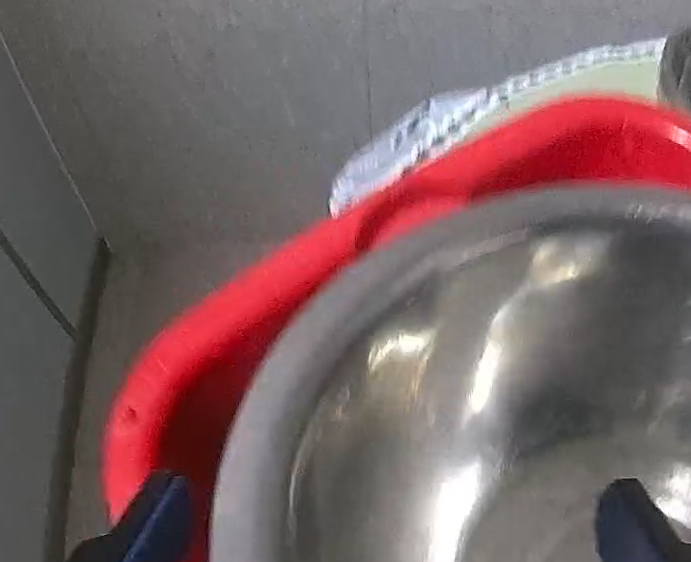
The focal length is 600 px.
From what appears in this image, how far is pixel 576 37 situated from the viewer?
979mm

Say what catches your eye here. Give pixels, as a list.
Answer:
- red plastic basin (218,342)
- large steel bowl (583,468)

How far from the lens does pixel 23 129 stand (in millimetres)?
1070

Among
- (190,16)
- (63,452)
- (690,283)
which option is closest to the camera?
(690,283)

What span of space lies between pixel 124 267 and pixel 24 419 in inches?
19.65

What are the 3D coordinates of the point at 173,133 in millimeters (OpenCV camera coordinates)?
(-342, -291, 1130)

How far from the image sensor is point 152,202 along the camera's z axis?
1.279 meters

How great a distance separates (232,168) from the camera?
1.219 metres

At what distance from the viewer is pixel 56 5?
0.858 metres

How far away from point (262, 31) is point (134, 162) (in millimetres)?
406

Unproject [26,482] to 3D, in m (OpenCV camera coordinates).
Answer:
(-0.665, 0.402, 1.062)

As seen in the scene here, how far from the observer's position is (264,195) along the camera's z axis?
50.97 inches

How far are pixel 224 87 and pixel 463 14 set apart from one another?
17.59 inches

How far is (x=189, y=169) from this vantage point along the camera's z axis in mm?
1213

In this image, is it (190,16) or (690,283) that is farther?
(190,16)

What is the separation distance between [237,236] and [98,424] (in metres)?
0.546

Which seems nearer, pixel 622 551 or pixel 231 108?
pixel 622 551

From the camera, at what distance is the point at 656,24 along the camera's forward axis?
0.941 metres
